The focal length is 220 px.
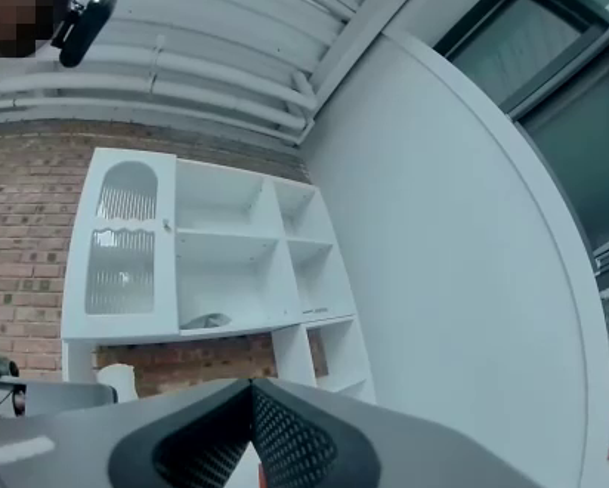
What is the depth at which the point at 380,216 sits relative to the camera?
1.18m

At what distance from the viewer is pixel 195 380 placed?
678mm

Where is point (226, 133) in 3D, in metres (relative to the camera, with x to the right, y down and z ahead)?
(-0.503, -0.773, 1.410)

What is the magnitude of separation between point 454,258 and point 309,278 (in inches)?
25.17

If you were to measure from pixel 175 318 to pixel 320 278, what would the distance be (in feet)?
2.25

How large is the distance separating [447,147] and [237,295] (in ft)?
3.69

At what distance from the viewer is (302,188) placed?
1.09 meters

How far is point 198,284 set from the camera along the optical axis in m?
0.80

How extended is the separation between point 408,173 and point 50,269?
1612mm

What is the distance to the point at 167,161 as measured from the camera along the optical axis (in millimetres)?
685

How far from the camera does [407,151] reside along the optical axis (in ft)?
3.54

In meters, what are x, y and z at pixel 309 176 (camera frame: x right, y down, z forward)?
(0.047, -0.502, 1.674)

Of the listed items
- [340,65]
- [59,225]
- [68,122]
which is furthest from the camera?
[340,65]

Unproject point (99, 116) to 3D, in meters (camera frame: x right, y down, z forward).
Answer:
(-1.151, -0.815, 0.893)

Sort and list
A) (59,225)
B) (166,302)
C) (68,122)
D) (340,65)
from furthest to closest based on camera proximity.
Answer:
(340,65) → (68,122) → (59,225) → (166,302)

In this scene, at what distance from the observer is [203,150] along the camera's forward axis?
1231mm

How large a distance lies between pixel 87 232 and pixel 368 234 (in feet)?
4.00

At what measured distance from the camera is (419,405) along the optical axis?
0.86m

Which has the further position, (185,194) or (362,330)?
(362,330)

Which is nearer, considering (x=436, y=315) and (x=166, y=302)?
(x=166, y=302)

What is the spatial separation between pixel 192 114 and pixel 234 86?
318 mm

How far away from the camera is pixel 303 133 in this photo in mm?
1531
